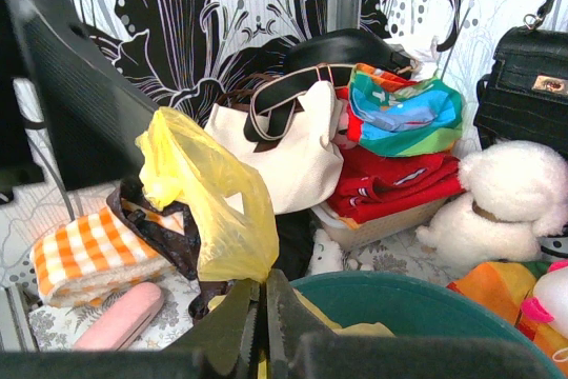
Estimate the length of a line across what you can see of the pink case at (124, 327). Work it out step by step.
True size ~ 6.1 cm
Endpoints: (107, 310), (135, 337)
Size in the image = sqrt((135 - 107)**2 + (337 - 310)**2) = 39 px
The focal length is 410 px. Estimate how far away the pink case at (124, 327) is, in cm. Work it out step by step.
Depth = focal length * true size / size in the image = 410 * 6.1 / 39 = 64.1 cm
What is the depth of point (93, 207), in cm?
73.8
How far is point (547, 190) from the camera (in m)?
0.498
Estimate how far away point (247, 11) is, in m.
0.699
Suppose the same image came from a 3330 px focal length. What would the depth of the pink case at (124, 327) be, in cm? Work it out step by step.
Depth = focal length * true size / size in the image = 3330 * 6.1 / 39 = 520.8 cm
